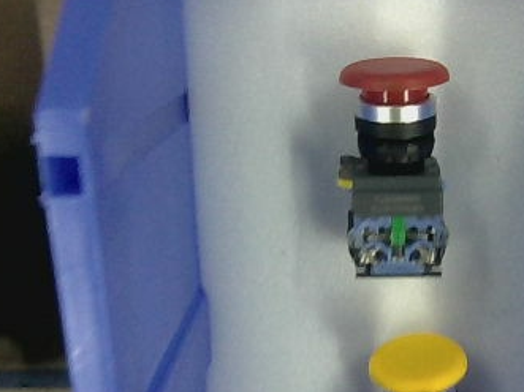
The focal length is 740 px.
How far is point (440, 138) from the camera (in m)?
0.290
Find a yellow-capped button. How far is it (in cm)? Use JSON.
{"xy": [418, 365], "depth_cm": 28.8}
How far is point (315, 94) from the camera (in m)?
0.284
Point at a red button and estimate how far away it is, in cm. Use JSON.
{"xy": [398, 81], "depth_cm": 24.3}
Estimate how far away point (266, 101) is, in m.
0.284
